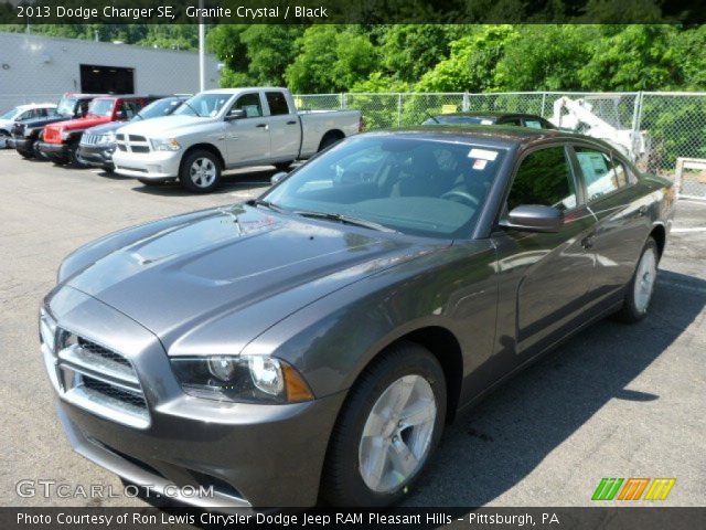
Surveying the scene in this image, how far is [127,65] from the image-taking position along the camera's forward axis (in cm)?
4003

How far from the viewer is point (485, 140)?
12.2ft

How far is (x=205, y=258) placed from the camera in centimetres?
295

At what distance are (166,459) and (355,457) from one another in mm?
718

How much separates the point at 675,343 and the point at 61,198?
10.2 metres

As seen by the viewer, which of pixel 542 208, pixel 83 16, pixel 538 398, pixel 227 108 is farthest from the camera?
pixel 83 16

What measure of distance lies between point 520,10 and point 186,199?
16.2 meters

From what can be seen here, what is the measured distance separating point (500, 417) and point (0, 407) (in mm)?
2899

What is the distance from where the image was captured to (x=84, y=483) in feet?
9.64

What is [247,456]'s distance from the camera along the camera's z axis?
2.19 m

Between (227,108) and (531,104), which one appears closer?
(227,108)

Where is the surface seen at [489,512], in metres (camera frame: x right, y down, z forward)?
(0.61, 1.10, 2.77)

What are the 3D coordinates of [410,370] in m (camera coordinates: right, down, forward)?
(0.25, 0.45, 2.66)

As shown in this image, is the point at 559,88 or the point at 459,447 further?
the point at 559,88

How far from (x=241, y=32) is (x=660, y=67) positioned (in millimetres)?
21612

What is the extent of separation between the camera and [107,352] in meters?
2.44

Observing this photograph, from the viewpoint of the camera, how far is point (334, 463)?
2.40 m

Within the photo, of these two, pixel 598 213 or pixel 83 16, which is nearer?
pixel 598 213

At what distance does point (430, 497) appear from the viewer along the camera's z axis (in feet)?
9.38

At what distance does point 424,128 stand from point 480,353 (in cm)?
175

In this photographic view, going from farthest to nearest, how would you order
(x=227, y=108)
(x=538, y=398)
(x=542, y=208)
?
(x=227, y=108) > (x=538, y=398) > (x=542, y=208)

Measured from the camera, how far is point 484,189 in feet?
11.2

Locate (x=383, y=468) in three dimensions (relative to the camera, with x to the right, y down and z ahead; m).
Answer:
(0.13, 0.87, 2.65)
